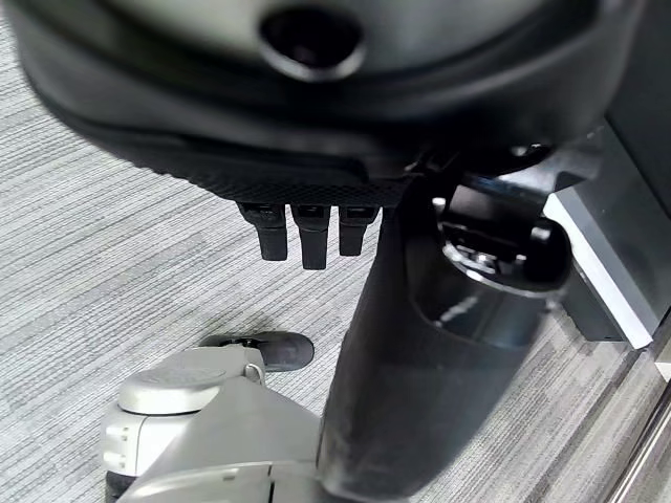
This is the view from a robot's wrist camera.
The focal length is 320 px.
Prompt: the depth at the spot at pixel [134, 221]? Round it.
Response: 0.56 meters

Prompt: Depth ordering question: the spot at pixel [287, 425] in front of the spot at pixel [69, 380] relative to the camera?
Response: yes

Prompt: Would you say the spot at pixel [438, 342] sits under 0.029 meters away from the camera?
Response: no

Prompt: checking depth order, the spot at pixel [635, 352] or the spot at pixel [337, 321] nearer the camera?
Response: the spot at pixel [337, 321]

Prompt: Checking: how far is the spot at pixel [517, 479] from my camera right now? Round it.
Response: 0.70 meters

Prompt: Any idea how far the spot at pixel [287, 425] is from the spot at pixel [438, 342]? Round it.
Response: 0.15 meters

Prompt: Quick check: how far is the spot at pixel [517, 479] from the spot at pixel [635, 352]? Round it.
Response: 0.49 meters

